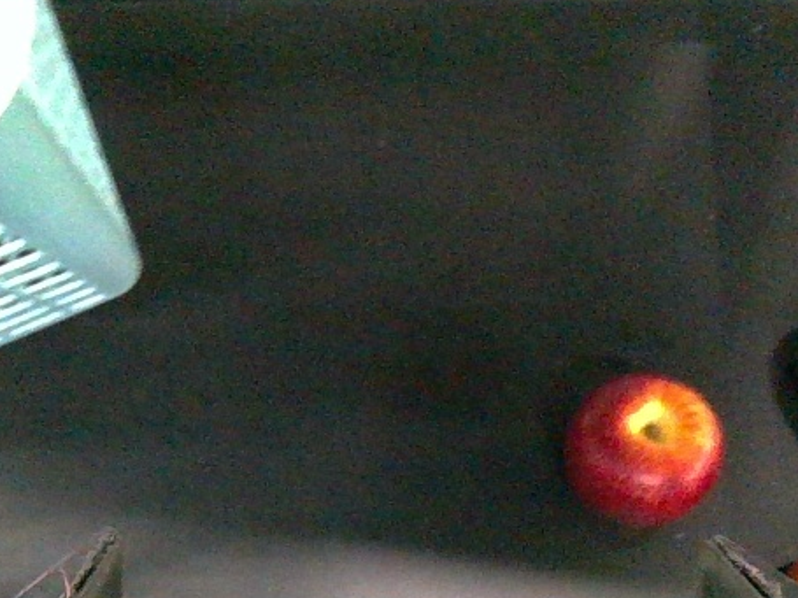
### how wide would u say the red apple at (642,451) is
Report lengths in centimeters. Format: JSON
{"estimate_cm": 8.0}

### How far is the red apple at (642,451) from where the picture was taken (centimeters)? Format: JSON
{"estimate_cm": 36.8}

